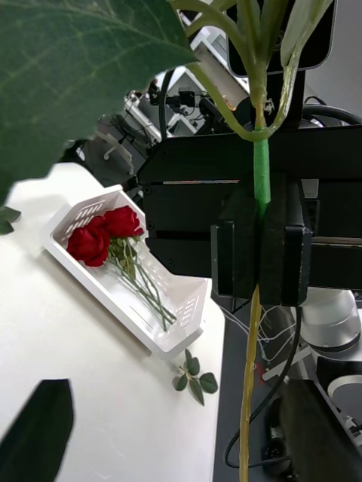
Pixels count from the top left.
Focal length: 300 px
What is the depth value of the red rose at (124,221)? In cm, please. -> 65.7 cm.
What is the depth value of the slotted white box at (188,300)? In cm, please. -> 78.1 cm.
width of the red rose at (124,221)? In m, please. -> 0.078 m.
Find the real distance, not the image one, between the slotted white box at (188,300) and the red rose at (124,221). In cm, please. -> 27.5 cm.
